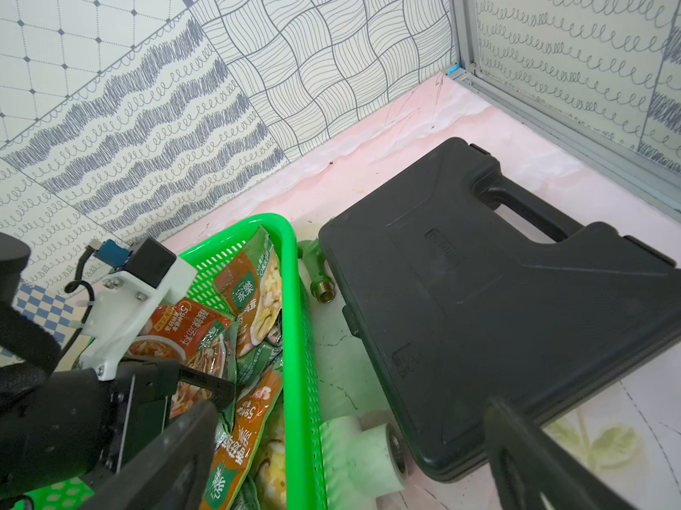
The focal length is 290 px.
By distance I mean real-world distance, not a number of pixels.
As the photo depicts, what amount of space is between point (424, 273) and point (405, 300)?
0.082 ft

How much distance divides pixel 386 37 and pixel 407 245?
0.436 meters

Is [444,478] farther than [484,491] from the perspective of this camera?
No

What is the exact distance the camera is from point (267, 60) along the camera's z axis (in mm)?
486

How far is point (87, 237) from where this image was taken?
2.064ft

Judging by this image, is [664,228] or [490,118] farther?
[490,118]

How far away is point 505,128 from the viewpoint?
1.207 feet

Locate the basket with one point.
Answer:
[304,353]

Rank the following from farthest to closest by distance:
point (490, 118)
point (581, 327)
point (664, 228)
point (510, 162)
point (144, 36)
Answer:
point (144, 36) → point (490, 118) → point (510, 162) → point (664, 228) → point (581, 327)

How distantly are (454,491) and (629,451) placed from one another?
10.8cm

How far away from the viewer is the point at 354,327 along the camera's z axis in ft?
0.777

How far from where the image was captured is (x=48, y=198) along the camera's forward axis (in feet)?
1.841

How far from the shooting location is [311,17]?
0.460m

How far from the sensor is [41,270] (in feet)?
2.162

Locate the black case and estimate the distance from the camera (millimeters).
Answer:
[516, 308], 183 millimeters

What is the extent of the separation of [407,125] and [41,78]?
0.576 m

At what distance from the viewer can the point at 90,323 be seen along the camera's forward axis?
0.198 meters

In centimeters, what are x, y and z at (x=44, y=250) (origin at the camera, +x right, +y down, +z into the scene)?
(-64.1, -0.9, 62.9)

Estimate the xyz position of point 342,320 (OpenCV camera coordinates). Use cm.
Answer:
(0.3, 6.6, 31.2)
